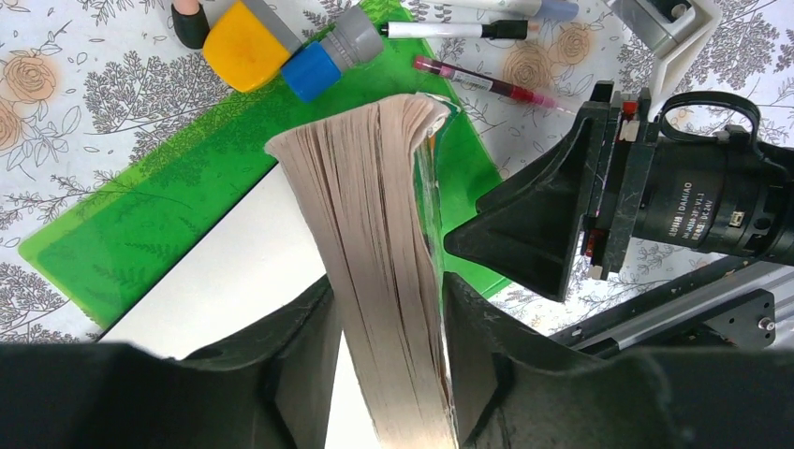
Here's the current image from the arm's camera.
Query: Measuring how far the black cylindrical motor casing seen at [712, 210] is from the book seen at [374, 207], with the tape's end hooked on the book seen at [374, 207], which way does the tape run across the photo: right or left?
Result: right
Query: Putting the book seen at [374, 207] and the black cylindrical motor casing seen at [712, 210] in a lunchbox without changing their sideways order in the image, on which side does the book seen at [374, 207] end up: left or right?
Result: left
